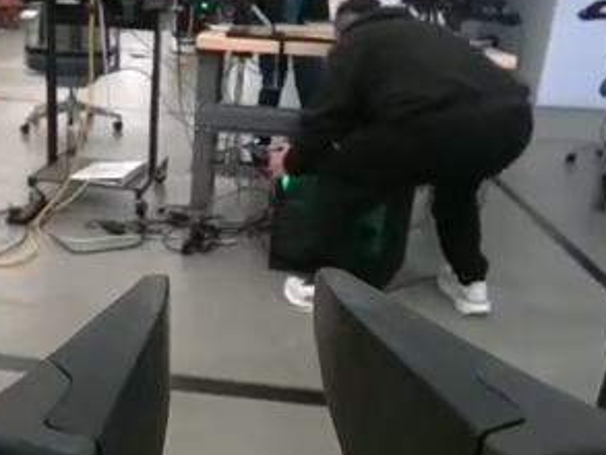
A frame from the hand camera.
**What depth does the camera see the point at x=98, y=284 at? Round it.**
2.4 metres

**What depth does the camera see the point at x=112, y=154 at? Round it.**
3.4 metres

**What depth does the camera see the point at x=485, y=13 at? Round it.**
3.0 metres

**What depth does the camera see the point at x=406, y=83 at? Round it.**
2.0 metres

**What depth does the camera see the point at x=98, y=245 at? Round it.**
2.7 metres

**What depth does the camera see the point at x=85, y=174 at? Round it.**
3.0 metres

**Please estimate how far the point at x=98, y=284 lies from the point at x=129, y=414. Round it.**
2.4 metres

